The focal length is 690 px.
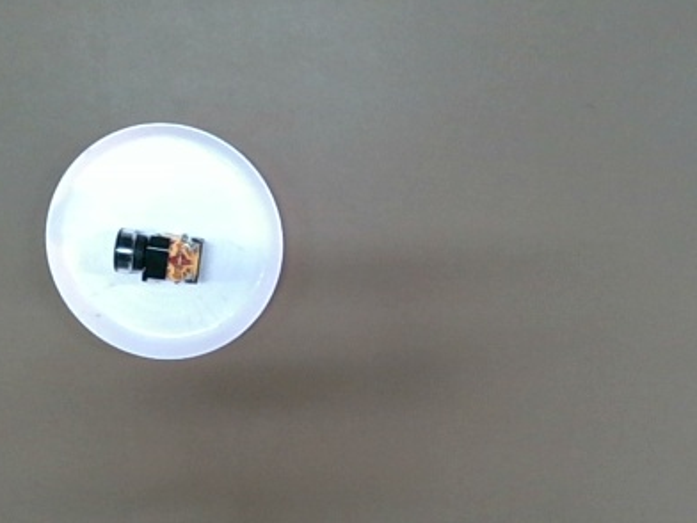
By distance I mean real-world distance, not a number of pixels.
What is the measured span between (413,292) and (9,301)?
1.091 ft

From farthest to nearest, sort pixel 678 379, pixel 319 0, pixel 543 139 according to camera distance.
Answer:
pixel 678 379
pixel 543 139
pixel 319 0

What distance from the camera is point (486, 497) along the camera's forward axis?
609mm

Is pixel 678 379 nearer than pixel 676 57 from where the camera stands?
No

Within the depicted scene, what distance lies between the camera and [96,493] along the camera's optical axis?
570 mm

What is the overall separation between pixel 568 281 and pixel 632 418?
0.450 ft

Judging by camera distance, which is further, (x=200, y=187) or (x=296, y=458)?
(x=296, y=458)

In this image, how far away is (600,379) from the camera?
0.603 metres

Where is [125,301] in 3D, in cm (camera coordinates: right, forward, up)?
(-18.2, 54.4, -3.2)

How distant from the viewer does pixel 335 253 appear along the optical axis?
56.2 centimetres

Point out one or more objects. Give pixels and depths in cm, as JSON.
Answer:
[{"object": "orange switch", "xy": [159, 255], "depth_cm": 51.7}]

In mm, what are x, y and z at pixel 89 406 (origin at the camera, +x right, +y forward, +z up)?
(-220, 558, -123)

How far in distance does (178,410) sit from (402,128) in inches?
11.57

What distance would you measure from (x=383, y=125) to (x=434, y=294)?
0.141 meters

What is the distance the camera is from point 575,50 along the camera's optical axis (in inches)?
22.01

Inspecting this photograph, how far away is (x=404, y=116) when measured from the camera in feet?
1.812

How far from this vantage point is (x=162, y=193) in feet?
1.762

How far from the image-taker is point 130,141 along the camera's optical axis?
524 mm
